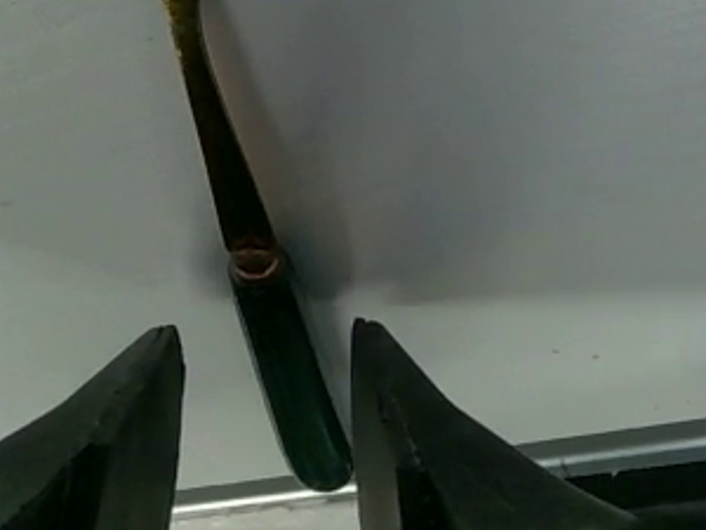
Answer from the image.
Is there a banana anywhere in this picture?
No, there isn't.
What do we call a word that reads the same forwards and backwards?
A word that reads the same in both directions is called a palindrome.
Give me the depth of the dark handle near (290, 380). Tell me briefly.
About 17 cm from the camera.
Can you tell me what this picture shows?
Two dark gripper fingers are on either side of the dark green end of a long, slim object lying on a pale surface.
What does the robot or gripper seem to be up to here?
It seems to be lining up to grasp the long, slim object by its dark end.
